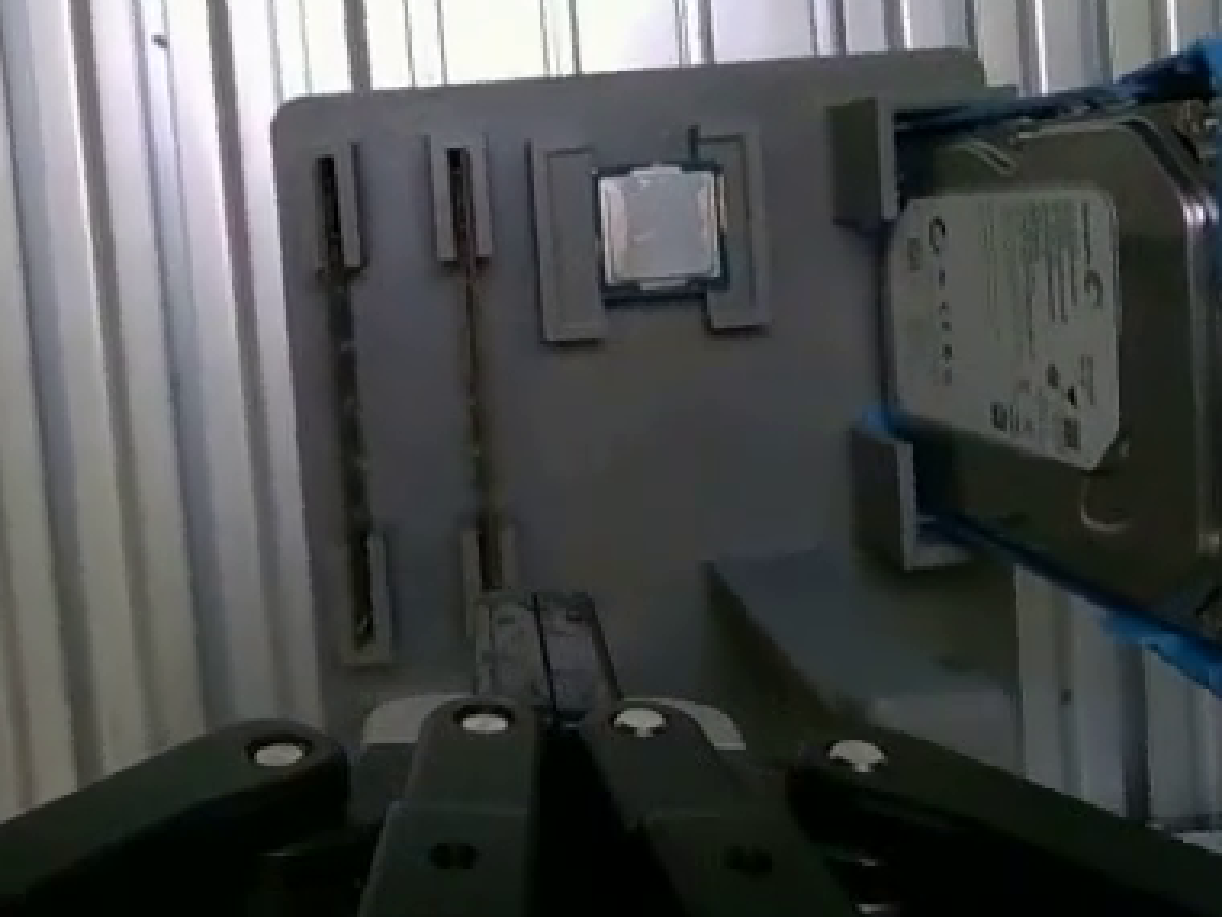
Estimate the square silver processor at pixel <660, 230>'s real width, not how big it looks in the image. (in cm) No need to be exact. 3 cm
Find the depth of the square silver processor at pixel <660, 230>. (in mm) 354 mm
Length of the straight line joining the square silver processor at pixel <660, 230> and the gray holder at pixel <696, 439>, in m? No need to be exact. 0.06 m
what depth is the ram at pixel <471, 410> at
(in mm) 364 mm
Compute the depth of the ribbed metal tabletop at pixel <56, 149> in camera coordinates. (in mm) 369 mm
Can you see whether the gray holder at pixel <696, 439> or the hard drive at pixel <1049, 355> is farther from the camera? the gray holder
